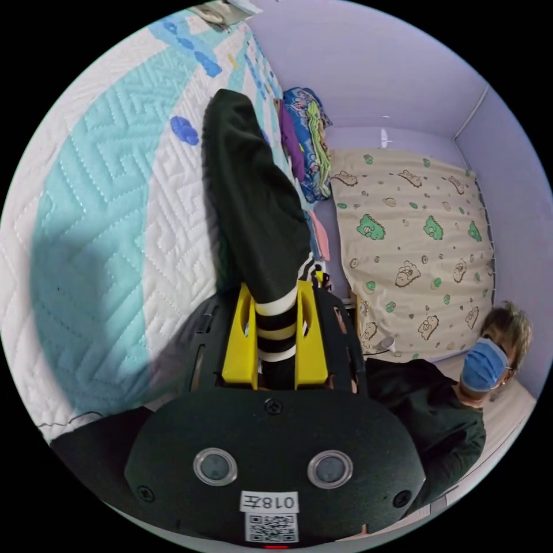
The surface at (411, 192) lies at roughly 1.5 meters from the camera.
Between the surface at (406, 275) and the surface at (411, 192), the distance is 1.1 meters.
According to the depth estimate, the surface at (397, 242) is 1.7 meters from the camera.
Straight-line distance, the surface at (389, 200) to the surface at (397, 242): 0.6 meters.
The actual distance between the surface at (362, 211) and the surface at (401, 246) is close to 0.7 meters.
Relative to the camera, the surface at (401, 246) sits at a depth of 1.7 meters.
